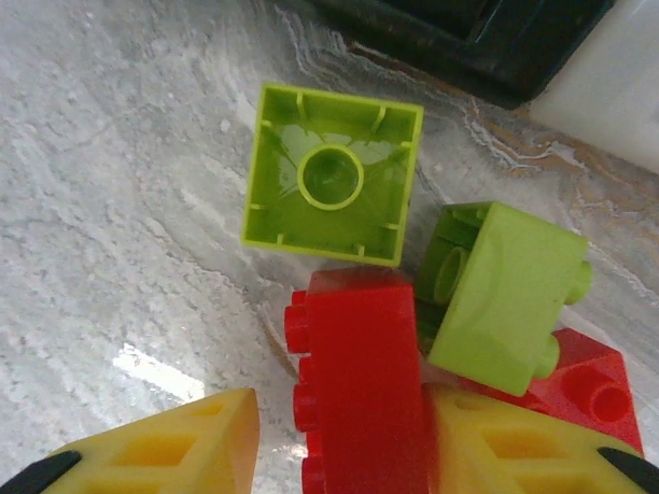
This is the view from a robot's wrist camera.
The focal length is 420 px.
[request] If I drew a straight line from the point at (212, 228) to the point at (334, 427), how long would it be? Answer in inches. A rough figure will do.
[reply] 2 in.
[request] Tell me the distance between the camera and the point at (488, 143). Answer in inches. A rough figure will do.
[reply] 4 in.
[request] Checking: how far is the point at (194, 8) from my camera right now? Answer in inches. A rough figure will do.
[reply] 4 in.
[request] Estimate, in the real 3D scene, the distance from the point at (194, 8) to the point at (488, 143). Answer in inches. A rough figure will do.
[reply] 3 in.
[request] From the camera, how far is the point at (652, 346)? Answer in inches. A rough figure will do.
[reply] 4 in.
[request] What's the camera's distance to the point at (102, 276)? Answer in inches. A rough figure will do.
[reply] 4 in.
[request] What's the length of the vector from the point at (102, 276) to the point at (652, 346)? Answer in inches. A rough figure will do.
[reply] 6 in.
